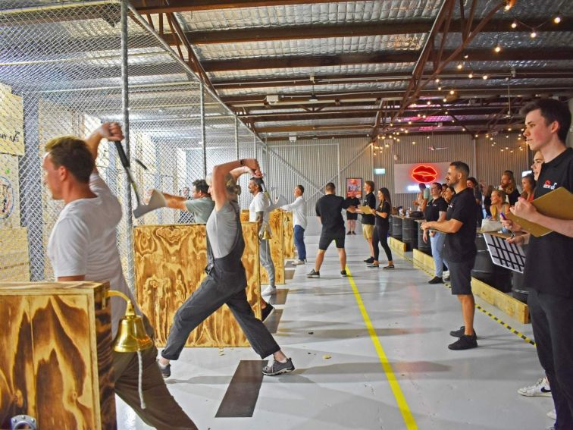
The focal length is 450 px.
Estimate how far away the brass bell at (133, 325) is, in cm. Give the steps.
Endpoints: (118, 291), (124, 352)
True size ~ 23.4 cm
Size in the image = sqrt((124 - 118)**2 + (352 - 291)**2) = 61 px
Depth = focal length * true size / size in the image = 450 * 23.4 / 61 = 172.6 cm
